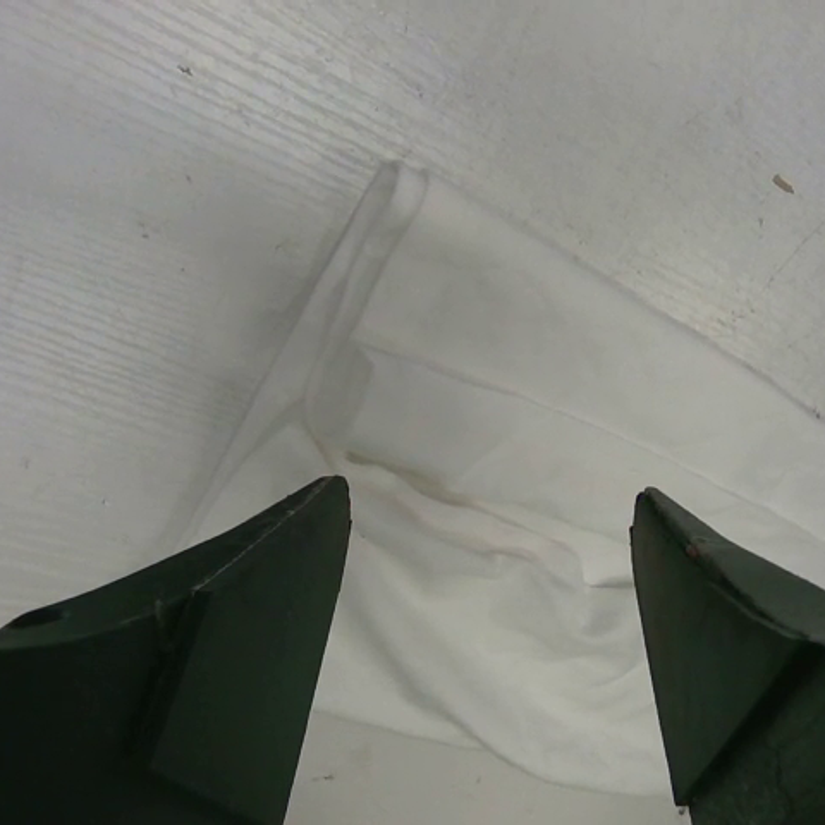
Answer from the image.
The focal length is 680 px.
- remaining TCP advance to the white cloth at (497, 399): 0.089m
